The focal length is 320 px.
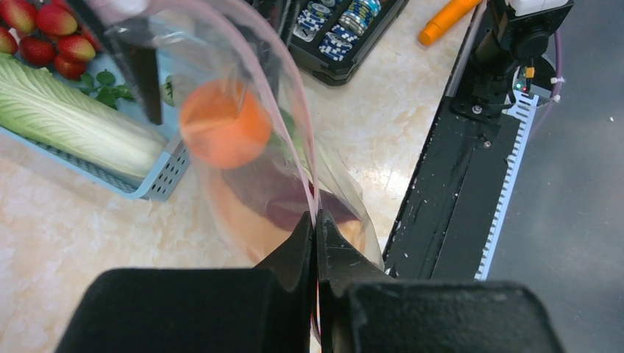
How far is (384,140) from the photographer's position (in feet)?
1.494

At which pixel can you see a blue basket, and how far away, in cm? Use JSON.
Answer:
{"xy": [158, 177], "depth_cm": 35.6}

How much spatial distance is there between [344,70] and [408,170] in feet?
0.535

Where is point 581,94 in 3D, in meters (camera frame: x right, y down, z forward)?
(0.399, -0.124, 0.474)

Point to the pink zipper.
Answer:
[298,110]

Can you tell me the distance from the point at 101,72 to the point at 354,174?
394 mm

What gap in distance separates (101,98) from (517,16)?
528 mm

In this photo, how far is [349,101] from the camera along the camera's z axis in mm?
469

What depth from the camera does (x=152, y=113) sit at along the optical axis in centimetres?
19.9

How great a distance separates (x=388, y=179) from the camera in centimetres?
44.1

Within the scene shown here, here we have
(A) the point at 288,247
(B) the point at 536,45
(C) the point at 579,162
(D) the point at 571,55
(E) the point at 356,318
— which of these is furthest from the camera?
(D) the point at 571,55

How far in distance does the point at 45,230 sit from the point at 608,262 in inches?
29.31

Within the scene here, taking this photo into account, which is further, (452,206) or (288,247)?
(452,206)

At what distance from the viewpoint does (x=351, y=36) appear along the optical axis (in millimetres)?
429

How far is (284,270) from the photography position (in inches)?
3.15

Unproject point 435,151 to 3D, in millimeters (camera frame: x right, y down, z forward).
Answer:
(168, -35, 450)

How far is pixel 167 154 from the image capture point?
35.5 centimetres

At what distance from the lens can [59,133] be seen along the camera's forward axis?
0.354 meters

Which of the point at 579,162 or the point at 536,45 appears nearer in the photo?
the point at 536,45
